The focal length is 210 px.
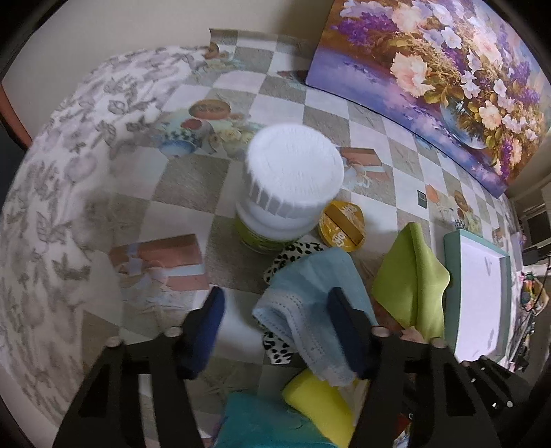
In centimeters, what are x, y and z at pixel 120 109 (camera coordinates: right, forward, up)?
(-21.9, 19.9, 18.1)

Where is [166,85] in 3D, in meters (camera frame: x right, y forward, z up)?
(-0.160, 0.222, 0.224)

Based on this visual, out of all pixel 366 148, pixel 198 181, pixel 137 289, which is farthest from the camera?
pixel 366 148

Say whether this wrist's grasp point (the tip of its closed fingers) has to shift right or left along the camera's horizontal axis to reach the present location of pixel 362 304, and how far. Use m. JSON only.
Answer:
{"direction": "right", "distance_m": 0.058}

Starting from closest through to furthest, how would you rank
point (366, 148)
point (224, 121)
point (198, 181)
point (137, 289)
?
point (137, 289)
point (198, 181)
point (224, 121)
point (366, 148)

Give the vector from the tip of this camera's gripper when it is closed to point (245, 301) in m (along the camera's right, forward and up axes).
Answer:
(-0.024, 0.039, -0.019)

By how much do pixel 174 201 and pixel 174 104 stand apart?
146mm

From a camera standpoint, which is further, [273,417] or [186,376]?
[273,417]

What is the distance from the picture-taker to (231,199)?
19.2 cm

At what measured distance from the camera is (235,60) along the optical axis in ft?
0.84

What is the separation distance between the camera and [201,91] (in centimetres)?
22.6

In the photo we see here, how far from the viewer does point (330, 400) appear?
116 millimetres

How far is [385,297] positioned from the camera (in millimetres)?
152

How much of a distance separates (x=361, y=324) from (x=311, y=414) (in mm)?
97

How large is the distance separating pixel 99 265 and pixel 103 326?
0.190 ft

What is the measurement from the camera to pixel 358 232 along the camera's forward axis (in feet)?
0.61

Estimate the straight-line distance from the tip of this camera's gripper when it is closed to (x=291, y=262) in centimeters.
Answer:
2.2

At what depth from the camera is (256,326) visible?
0.543ft

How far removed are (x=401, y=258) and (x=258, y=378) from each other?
158mm

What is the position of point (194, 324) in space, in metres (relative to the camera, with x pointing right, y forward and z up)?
(-0.034, 0.080, -0.037)

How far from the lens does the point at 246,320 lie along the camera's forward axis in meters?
0.17

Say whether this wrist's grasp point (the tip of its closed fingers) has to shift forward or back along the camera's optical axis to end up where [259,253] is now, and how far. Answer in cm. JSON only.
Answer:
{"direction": "forward", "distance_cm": 5.2}

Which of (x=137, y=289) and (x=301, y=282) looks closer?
(x=301, y=282)

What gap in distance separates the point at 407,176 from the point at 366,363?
273 millimetres

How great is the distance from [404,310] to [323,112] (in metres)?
0.26

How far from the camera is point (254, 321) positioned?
0.17 metres
